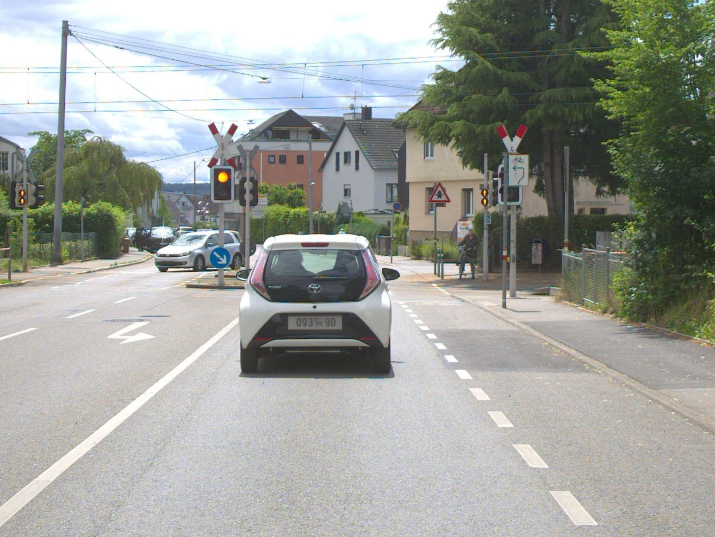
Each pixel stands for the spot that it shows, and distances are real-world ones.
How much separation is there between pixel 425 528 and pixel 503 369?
922 centimetres

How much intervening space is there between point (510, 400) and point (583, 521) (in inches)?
232

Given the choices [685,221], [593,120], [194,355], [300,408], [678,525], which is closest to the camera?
[678,525]

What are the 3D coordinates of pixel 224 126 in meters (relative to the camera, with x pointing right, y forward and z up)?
(-3.57, 42.46, 3.77)

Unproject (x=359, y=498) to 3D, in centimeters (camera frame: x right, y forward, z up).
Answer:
(1, 906, -130)

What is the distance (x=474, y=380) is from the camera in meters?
16.1

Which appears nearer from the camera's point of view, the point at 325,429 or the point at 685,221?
the point at 325,429

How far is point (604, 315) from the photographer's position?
91.2ft

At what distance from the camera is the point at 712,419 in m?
12.8

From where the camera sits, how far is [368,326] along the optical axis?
16.2 metres

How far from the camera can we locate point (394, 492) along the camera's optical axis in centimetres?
918

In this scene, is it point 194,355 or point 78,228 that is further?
point 78,228

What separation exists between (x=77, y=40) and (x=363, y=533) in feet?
195

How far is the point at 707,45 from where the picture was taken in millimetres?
22877

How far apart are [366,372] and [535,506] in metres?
8.25

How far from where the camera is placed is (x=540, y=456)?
10.8 metres

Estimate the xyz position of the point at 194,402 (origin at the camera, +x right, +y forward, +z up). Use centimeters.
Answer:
(-144, 1392, -117)

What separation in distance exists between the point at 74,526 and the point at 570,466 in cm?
366

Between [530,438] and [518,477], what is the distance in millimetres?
1865

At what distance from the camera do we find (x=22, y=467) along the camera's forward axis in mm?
10203

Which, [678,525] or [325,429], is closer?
[678,525]

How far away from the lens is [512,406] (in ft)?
45.4

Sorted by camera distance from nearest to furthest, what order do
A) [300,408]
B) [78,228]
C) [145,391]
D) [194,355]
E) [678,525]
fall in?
[678,525], [300,408], [145,391], [194,355], [78,228]
